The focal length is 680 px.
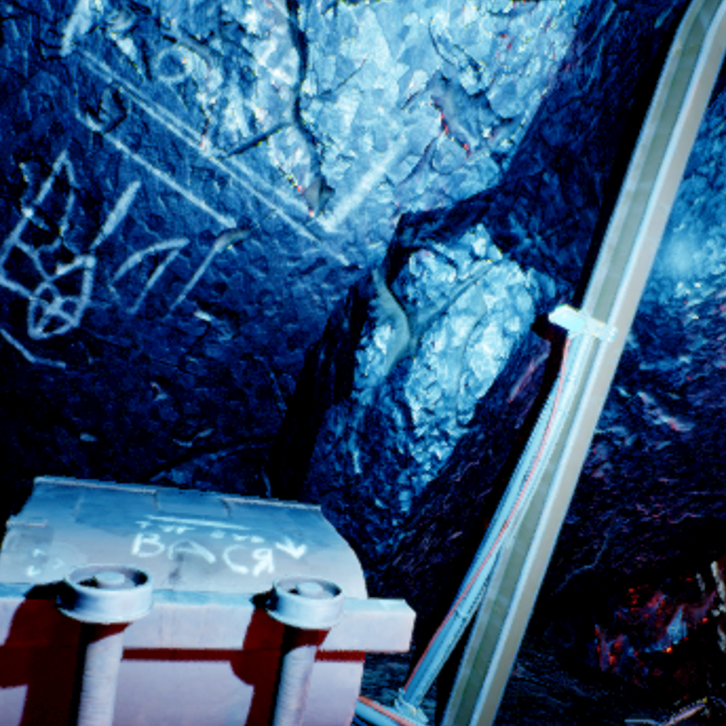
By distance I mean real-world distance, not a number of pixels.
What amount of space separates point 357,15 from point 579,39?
947 mm

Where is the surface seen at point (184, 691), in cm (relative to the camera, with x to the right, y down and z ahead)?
(-64, 120, 236)

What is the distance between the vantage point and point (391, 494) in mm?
3458

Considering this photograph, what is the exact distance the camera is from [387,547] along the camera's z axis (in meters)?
3.49

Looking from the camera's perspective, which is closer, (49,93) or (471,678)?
(471,678)

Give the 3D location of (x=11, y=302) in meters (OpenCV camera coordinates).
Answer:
(-1.63, -0.24, 3.47)

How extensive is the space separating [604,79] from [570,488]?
1918 millimetres

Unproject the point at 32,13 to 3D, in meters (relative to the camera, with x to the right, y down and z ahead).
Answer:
(-1.21, -1.26, 2.95)

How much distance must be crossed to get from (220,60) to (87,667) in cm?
239

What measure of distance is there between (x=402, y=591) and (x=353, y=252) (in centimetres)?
190

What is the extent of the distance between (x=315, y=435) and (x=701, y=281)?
2.02 m

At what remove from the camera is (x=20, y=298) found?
11.4 ft

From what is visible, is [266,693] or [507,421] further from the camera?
[507,421]

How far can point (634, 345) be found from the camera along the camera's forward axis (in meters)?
3.30

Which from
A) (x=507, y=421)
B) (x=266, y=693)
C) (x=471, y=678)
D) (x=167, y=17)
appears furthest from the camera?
(x=507, y=421)

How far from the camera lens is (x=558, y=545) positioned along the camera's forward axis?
13.5 ft

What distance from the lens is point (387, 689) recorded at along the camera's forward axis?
3.37m

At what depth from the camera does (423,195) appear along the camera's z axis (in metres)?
3.39

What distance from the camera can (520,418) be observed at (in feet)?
11.8

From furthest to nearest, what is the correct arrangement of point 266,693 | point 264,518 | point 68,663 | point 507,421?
point 507,421
point 264,518
point 266,693
point 68,663

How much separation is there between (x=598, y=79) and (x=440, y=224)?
961 millimetres

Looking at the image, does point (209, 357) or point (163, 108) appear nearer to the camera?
point (163, 108)

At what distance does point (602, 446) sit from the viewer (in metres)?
3.69
